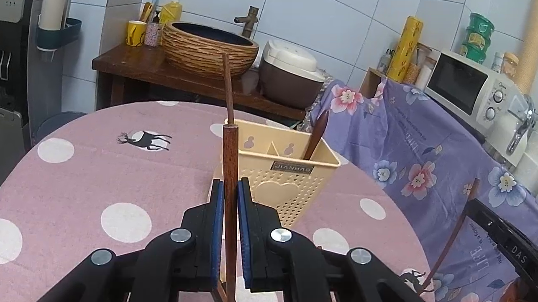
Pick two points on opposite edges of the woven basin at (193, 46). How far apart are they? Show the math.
Real span ≈ 35.1 cm
Edges: (162, 39), (252, 63)
Span in pixels = √((252 − 162)² + (63 − 39)²) = 93 px
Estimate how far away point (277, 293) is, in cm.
27.3
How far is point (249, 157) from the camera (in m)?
0.267
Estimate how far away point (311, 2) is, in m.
1.167
